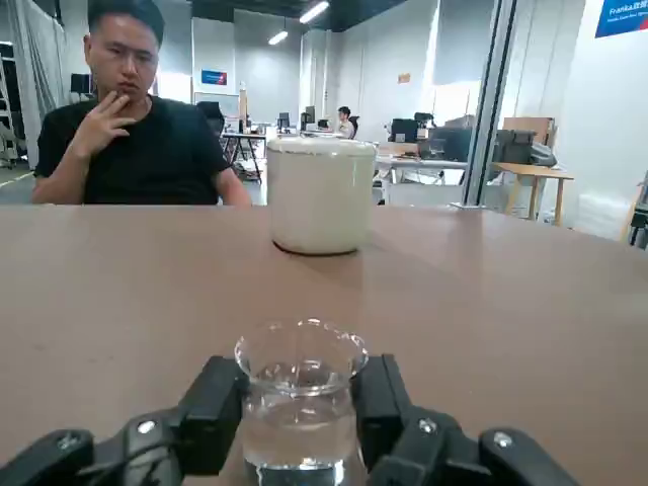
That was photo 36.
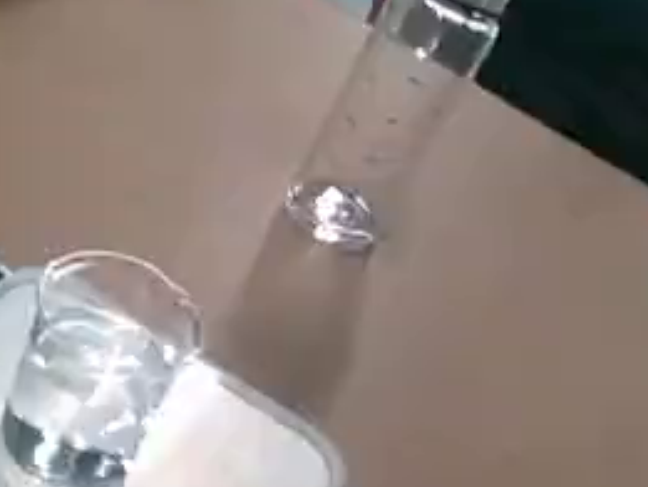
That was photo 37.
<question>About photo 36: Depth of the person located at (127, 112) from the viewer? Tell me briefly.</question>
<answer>Depth: 40.7 in.</answer>
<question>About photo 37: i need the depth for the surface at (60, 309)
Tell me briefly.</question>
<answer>Around 10.5 in.</answer>
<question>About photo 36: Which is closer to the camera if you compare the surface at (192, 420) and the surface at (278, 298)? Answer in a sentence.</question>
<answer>That would be the surface at (192, 420).</answer>
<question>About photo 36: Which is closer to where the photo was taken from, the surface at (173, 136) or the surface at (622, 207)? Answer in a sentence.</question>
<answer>The surface at (173, 136) is in front.</answer>
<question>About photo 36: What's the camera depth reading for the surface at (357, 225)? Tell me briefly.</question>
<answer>19.4 in from the camera.</answer>
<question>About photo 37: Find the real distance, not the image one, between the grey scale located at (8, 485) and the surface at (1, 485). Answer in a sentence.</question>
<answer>They're about 0.1 in apart.</answer>
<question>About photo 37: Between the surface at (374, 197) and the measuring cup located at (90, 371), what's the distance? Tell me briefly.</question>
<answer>About 11.8 in, straight-line.</answer>
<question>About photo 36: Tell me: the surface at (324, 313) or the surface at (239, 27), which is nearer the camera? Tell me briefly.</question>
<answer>Closer: the surface at (324, 313)</answer>
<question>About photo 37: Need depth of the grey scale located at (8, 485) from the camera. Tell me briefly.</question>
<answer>Roughly 11.3 in.</answer>
